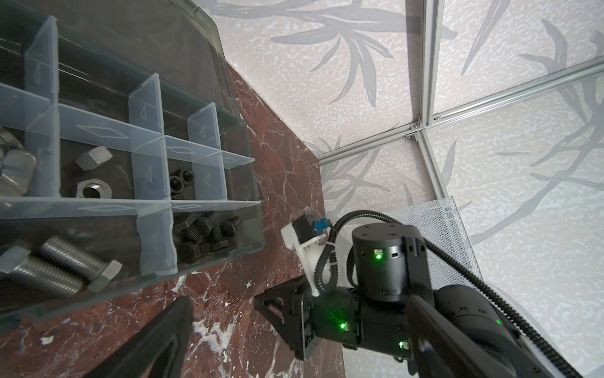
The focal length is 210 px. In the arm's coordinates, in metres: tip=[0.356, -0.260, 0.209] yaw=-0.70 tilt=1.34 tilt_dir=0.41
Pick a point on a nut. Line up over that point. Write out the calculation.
Nut: at (97, 156)
Going straight down, the gripper lands at: (80, 327)
Offset right in the image ≈ -0.053 m, after correcting for the viewing angle (in raw pixels, the point is right of the landing spot)
Offset up in the image ≈ 0.115 m
Image right, in the arm's axes = (cos(yaw), sin(yaw)) = (cos(-0.70), sin(-0.70)) = (0.765, -0.644)
Image up, in the arm's axes = (-sin(yaw), cos(yaw)) = (0.644, 0.765)
Move = offset right × image right + offset up × image up = -0.053 × (0.765, -0.644) + 0.115 × (0.644, 0.765) = (0.034, 0.122) m
New position = tip + move = (0.356, -0.260) + (0.034, 0.122) = (0.390, -0.138) m
Length of the move = √(0.034² + 0.122²) = 0.127 m
Lined up to begin with (within 0.02 m)? 0.127 ≥ 0.02, so no
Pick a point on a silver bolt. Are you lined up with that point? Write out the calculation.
Silver bolt: at (59, 251)
Going straight down, the gripper lands at: (80, 327)
Offset right in the image ≈ -0.040 m
Offset up in the image ≈ 0.042 m
Image right, in the arm's axes = (cos(yaw), sin(yaw)) = (cos(-0.70), sin(-0.70)) = (0.765, -0.644)
Image up, in the arm's axes = (-sin(yaw), cos(yaw)) = (0.644, 0.765)
Move = offset right × image right + offset up × image up = -0.040 × (0.765, -0.644) + 0.042 × (0.644, 0.765) = (-0.004, 0.058) m
New position = tip + move = (0.356, -0.260) + (-0.004, 0.058) = (0.352, -0.202) m
Length of the move = √((-0.004)² + 0.058²) = 0.058 m
Lined up (within 0.02 m)? 0.058 ≥ 0.02, so no
